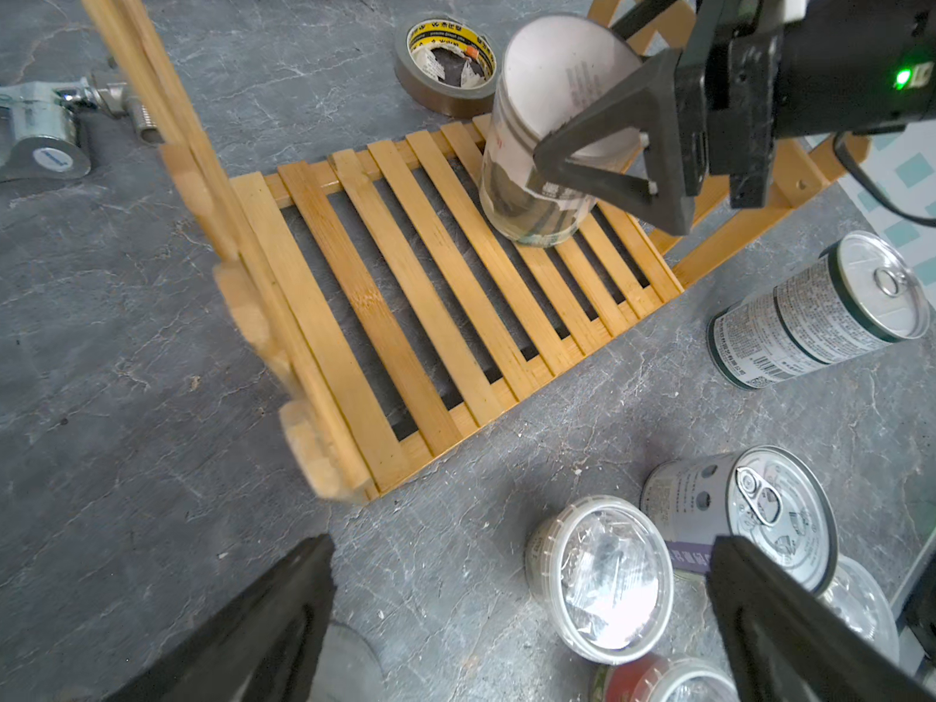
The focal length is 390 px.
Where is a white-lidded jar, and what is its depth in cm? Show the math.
Pixel: (595, 554)
Opposite edges: (549, 616), (664, 543)
Span in pixels = sqrt((664 - 549)^2 + (616 - 543)^2) = 136 px
True span: about 7.0 cm
Depth = focal length * true span / span in pixels = 390 * 7.0 / 136 = 20.1 cm
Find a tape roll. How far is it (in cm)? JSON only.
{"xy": [447, 69], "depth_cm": 36.0}
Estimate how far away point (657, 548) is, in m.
0.207
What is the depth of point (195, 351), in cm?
22.9
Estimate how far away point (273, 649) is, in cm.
7.8
